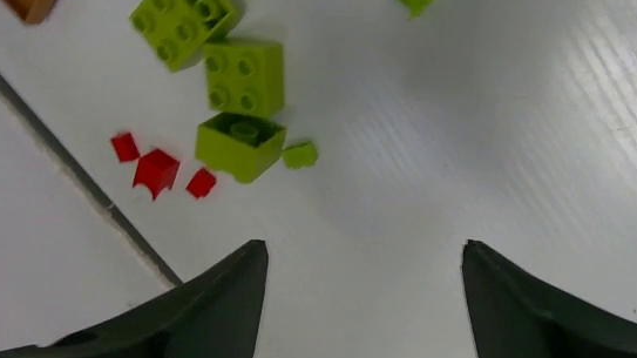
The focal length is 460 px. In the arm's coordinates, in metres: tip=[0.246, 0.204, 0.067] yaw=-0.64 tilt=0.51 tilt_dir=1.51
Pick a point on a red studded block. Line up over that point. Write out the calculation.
Red studded block: pixel (156, 167)
Going straight down, the gripper lands at: (416, 157)
Error right in the picture ≈ -0.143 m
Error up in the picture ≈ -0.017 m
Picture right, in the arm's axes = (cos(yaw), sin(yaw)) = (cos(-0.64), sin(-0.64)) = (0.802, -0.597)
Picture up, in the arm's axes = (-sin(yaw), cos(yaw)) = (0.597, 0.802)
Move = error right × picture right + error up × picture up = -0.143 × (0.802, -0.597) + (-0.017) × (0.597, 0.802) = (-0.125, 0.072) m
New position = tip + move = (0.246, 0.204) + (-0.125, 0.072) = (0.121, 0.276) m
Length of the move = √((-0.125)² + 0.072²) = 0.144 m
Already lined up (within 0.02 m)? 0.144 ≥ 0.02, so no
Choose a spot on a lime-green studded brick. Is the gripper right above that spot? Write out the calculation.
Lime-green studded brick: pixel (244, 69)
Going straight down, the gripper lands at: (416, 157)
Error right in the picture ≈ -0.076 m
Error up in the picture ≈ 0.040 m
Picture right, in the arm's axes = (cos(yaw), sin(yaw)) = (cos(-0.64), sin(-0.64)) = (0.802, -0.597)
Picture up, in the arm's axes = (-sin(yaw), cos(yaw)) = (0.597, 0.802)
Move = error right × picture right + error up × picture up = -0.076 × (0.802, -0.597) + 0.040 × (0.597, 0.802) = (-0.037, 0.077) m
New position = tip + move = (0.246, 0.204) + (-0.037, 0.077) = (0.209, 0.281) m
Length of the move = √((-0.037)² + 0.077²) = 0.085 m
Lined up (within 0.02 m)? 0.085 ≥ 0.02, so no
